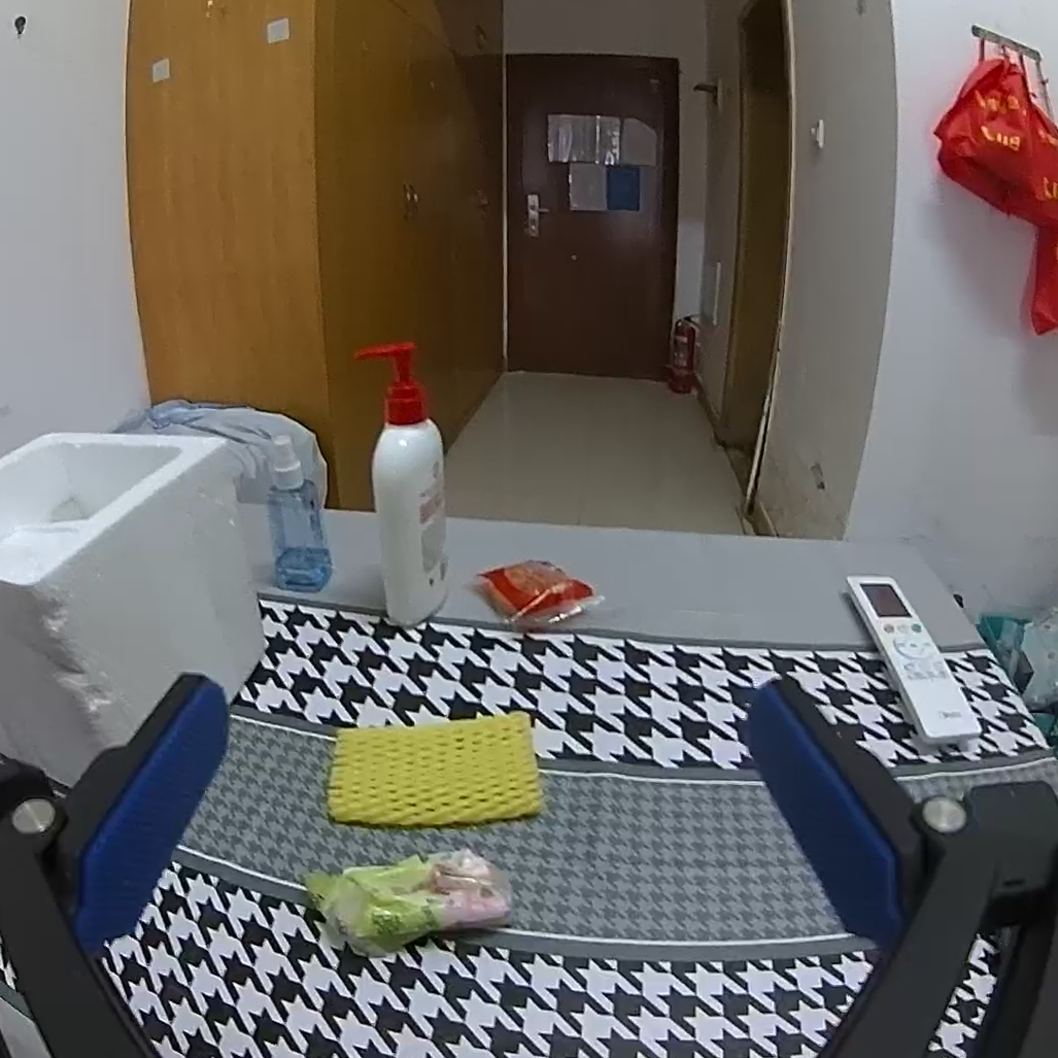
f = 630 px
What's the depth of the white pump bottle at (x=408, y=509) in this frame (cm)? Its depth is about 42.0 cm.
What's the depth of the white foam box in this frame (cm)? Its depth is about 23.8 cm.
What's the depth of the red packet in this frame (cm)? Its depth is about 45.5 cm.
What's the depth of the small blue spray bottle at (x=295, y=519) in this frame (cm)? Its depth is about 47.9 cm.
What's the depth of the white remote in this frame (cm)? Its depth is about 36.7 cm.
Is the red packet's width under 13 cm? yes
